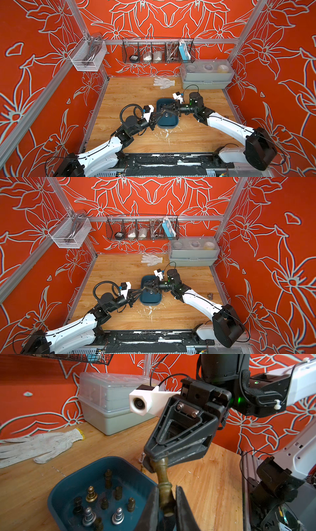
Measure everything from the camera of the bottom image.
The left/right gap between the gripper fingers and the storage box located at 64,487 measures 21.8 cm left.
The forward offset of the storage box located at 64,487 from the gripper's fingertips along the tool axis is 10.8 cm.
